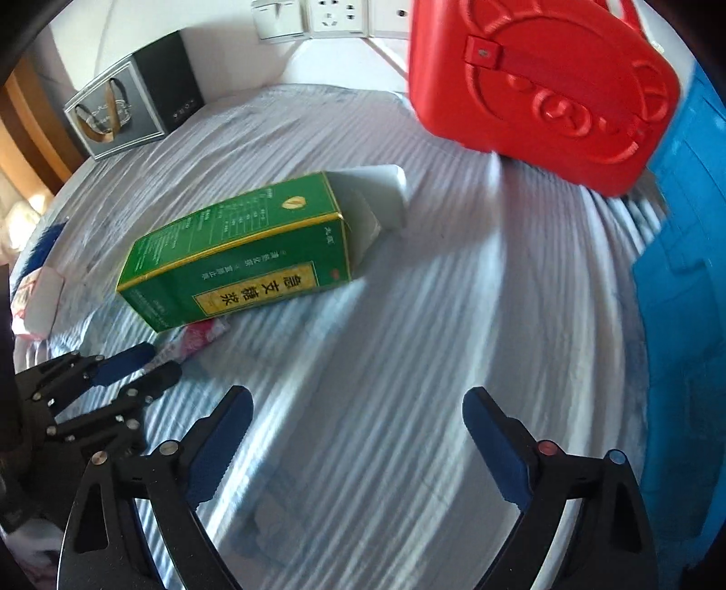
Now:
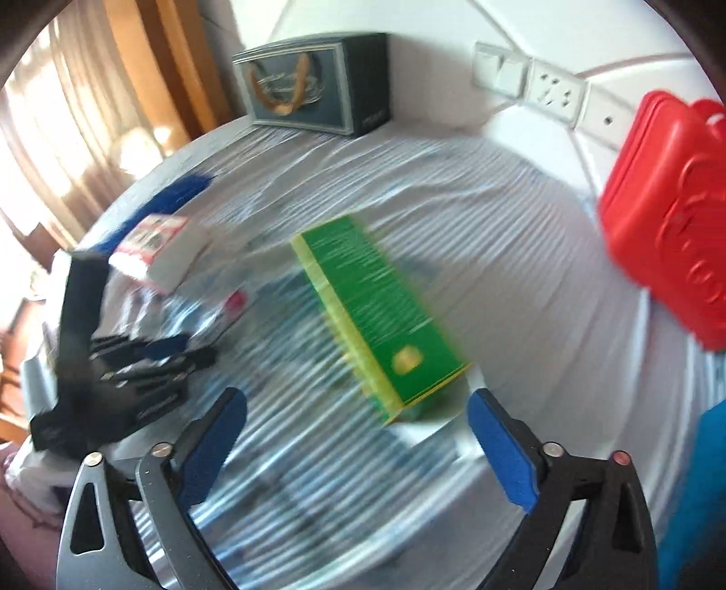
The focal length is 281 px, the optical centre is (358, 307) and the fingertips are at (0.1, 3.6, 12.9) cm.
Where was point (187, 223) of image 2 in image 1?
[42, 270]
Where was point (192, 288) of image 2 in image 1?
[60, 325]
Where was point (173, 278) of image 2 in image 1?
[46, 323]
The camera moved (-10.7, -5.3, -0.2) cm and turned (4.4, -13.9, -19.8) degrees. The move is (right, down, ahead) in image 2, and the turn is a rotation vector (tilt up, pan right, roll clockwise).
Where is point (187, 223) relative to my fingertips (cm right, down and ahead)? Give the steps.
In image 1: (42, 270)
Lens distortion: too large to triangulate
Depth by eye ≈ 25.0 cm
Right of the camera ≈ -18.3 cm
Down from the camera ≈ -9.0 cm
From the fingertips = (right, down, depth) − fingertips = (-18.3, -9.0, 25.0) − (0.1, 3.6, 12.9) = (-18.4, -12.6, 12.1) cm
If I closed now, would that point be between the fingertips? no
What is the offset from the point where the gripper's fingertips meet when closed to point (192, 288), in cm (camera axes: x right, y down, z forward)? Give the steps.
In image 1: (60, 325)
Lens distortion: too large to triangulate
Depth by eye ≈ 26.2 cm
Right of the camera ≈ -17.8 cm
Down from the camera ≈ -2.1 cm
From the fingertips = (right, down, depth) − fingertips = (-17.8, -2.1, 26.2) − (0.1, 3.6, 12.9) = (-17.9, -5.7, 13.3) cm
If I closed now, would that point be between the fingertips? no
